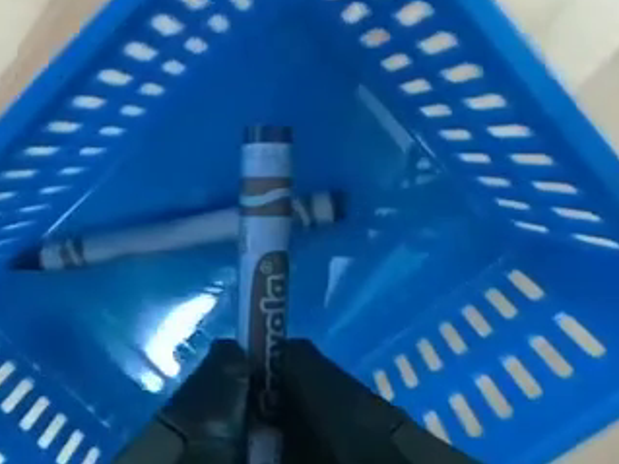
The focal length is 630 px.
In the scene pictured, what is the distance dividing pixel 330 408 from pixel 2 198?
84 millimetres

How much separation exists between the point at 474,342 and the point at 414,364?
1.7 centimetres

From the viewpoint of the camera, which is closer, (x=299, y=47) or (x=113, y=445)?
(x=299, y=47)

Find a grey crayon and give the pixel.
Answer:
(260, 298)

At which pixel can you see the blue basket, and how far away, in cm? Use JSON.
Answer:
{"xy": [515, 278], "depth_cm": 16.7}

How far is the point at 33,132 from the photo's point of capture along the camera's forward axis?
0.354 feet

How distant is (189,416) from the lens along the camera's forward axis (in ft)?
0.24

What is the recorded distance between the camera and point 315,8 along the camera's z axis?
14.9cm

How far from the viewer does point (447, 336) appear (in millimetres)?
167

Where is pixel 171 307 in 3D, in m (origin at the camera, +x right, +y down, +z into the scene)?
(-0.038, 0.021, 0.170)

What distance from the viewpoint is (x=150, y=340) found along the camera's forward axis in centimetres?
17.3

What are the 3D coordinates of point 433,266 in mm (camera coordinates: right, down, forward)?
(31, 9, 170)

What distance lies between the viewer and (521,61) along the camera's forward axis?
0.11 m

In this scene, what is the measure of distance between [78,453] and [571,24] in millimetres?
165

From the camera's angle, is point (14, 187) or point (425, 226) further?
point (425, 226)

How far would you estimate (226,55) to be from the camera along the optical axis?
15.4cm

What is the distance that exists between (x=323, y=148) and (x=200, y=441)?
0.11 meters

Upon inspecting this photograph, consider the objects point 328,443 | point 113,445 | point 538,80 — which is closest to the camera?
point 328,443

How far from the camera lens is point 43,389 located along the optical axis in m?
0.17
